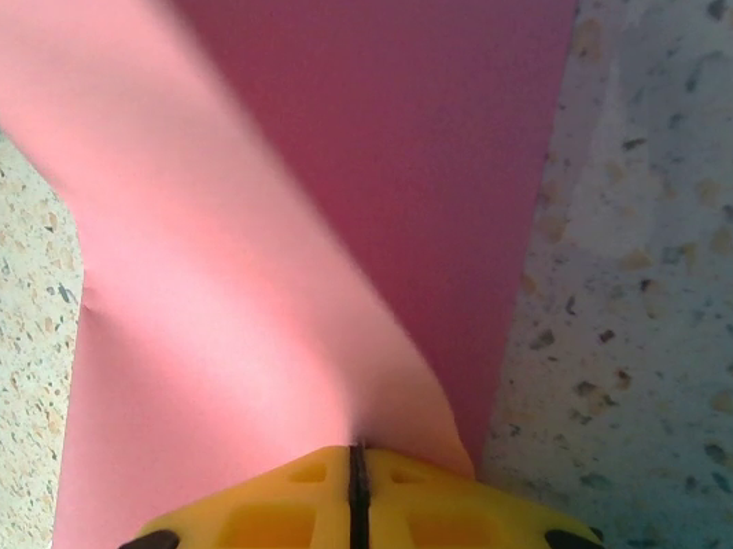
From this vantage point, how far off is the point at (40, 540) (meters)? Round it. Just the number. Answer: 0.18
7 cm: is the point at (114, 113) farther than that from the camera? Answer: yes
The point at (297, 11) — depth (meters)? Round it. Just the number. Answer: 0.07
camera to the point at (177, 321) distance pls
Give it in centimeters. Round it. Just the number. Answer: 11
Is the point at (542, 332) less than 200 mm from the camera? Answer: yes
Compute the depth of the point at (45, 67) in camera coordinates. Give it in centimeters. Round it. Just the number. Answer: 11
